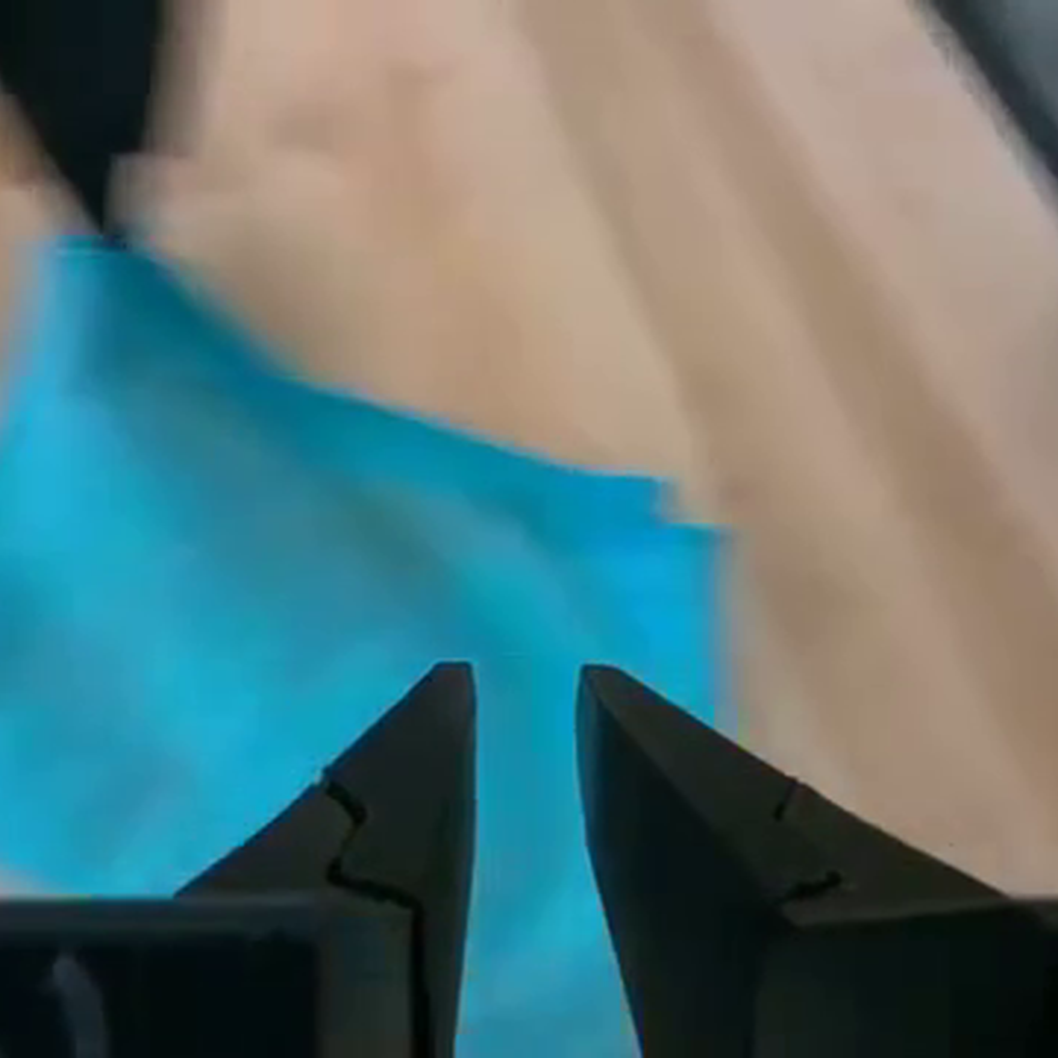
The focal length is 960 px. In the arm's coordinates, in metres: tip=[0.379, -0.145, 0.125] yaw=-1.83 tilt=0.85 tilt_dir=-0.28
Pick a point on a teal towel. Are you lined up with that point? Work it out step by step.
Teal towel: at (218, 545)
Spot straight below the gripper: (471, 878)
Offset right in the picture ~ -0.061 m
Offset up in the picture ~ 0.071 m
Picture right, in the arm's axes = (cos(yaw), sin(yaw)) = (cos(-1.83), sin(-1.83)) = (-0.256, -0.967)
Picture up, in the arm's axes = (-sin(yaw), cos(yaw)) = (0.967, -0.256)
Move = offset right * picture right + offset up * picture up = -0.061 * (-0.256, -0.967) + 0.071 * (0.967, -0.256) = (0.084, 0.041) m
Target = tip + move = (0.379, -0.145) + (0.084, 0.041) = (0.463, -0.104) m
Distance to move = sqrt(0.084**2 + 0.041**2) = 0.093 m
Lined up (within 0.02 m)? 0.093 >= 0.02, so no
